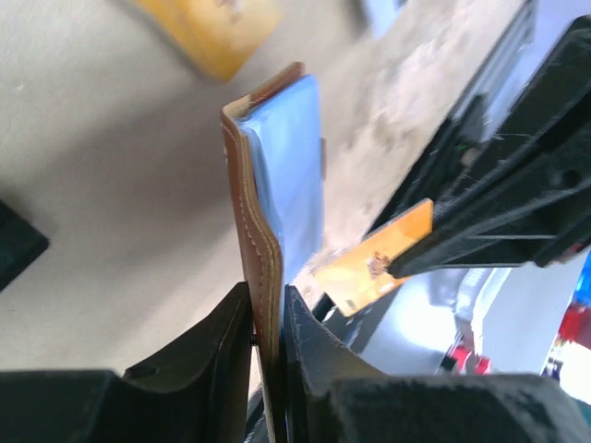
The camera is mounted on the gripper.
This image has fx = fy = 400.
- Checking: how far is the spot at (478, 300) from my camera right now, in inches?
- 28.1 inches.
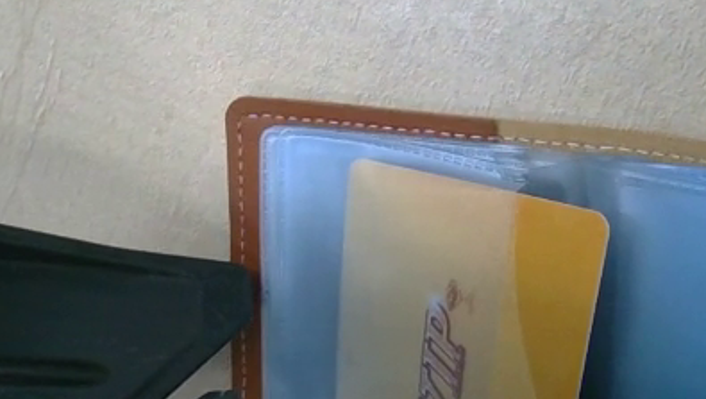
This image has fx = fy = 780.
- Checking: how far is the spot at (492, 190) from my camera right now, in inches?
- 5.2 inches.
